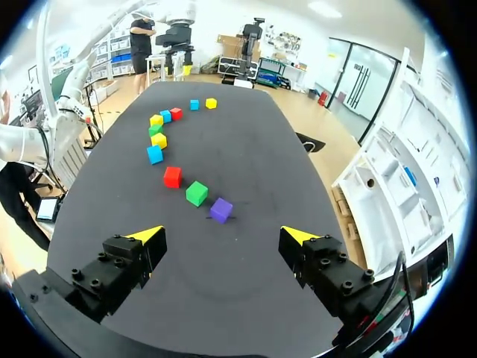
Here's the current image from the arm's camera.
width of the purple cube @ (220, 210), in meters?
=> I'd put it at 0.032 meters.
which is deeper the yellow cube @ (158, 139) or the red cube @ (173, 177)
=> Looks like the yellow cube.
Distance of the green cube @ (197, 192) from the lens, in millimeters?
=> Looks like 280 millimeters.
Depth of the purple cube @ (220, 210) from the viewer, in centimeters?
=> Around 26.3 centimeters.
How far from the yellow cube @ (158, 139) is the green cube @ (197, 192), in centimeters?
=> Best guess: 18.8 centimeters.
